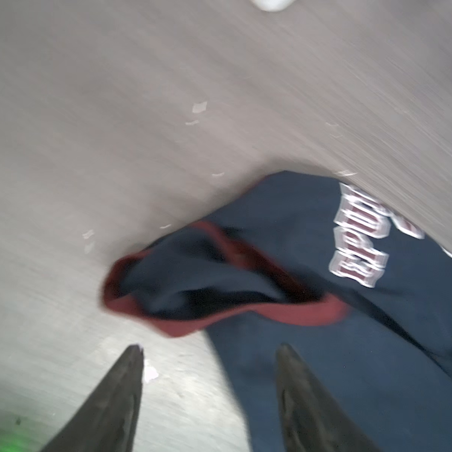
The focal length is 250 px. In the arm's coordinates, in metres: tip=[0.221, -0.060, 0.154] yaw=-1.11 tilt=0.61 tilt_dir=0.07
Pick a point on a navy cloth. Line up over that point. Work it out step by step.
Navy cloth: pixel (425, 361)
Where the gripper would land: (161, 290)
Offset right in the picture: about 0.266 m
Offset up in the picture: about -0.074 m
Picture right, in the arm's axes = (cos(yaw), sin(yaw)) = (cos(-1.11), sin(-1.11)) = (0.445, -0.896)
Picture up, in the arm's axes = (-sin(yaw), cos(yaw)) = (0.896, 0.445)
Move = offset right * picture right + offset up * picture up = 0.266 * (0.445, -0.896) + (-0.074) * (0.896, 0.445) = (0.052, -0.271) m
New position = tip + move = (0.221, -0.060) + (0.052, -0.271) = (0.273, -0.331) m
Distance to move = sqrt(0.052^2 + (-0.271)^2) = 0.276 m
Already lined up (within 0.02 m)? 0.276 >= 0.02, so no
